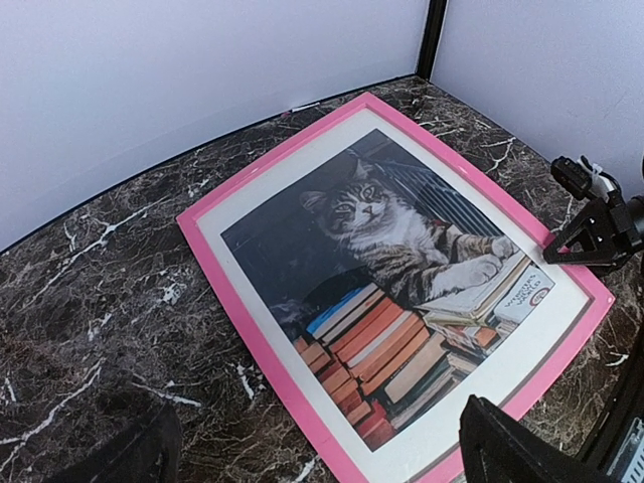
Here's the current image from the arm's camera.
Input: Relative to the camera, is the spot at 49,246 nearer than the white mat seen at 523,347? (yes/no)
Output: no
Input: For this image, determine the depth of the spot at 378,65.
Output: around 717 millimetres
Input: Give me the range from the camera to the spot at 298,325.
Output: around 350 millimetres
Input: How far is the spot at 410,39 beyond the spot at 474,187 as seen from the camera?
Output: around 336 millimetres
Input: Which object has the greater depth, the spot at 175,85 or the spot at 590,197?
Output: the spot at 175,85
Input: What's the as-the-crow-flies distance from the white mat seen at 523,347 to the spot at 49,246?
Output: around 641 millimetres
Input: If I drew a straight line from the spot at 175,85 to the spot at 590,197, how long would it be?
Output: around 600 millimetres
